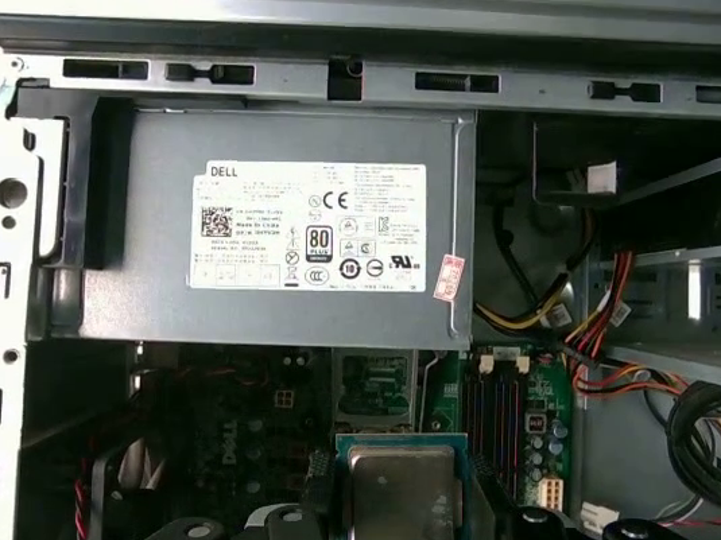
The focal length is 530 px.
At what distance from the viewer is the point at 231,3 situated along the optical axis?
0.34 m

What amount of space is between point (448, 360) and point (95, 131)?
0.22 m

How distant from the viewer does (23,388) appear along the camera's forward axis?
0.16 metres

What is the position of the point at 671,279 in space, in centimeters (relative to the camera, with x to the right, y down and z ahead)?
(19.1, 0.6, 32.2)

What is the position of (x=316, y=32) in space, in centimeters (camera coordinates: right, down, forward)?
(-1.4, -7.4, 16.5)

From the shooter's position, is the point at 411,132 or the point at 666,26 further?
the point at 666,26

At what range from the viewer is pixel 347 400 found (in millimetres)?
309

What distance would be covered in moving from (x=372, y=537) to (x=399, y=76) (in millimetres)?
139

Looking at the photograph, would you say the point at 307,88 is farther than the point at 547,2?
No

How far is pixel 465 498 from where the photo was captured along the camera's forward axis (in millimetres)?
145

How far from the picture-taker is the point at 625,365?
298 mm

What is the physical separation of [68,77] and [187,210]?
0.181 feet

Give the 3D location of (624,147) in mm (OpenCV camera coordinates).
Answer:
(91, -42, 182)

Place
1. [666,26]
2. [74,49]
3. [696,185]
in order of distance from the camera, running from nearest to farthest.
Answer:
[74,49] → [696,185] → [666,26]

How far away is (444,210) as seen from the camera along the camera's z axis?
6.98 inches

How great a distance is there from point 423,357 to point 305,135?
0.569 feet

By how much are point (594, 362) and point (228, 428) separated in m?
0.21

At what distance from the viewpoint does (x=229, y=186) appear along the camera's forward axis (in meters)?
0.18

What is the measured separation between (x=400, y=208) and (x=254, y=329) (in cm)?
6.3

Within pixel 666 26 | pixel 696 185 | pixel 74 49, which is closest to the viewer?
pixel 74 49

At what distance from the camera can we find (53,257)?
16.4cm

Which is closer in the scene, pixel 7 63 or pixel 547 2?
pixel 7 63

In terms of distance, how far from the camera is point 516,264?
0.33m
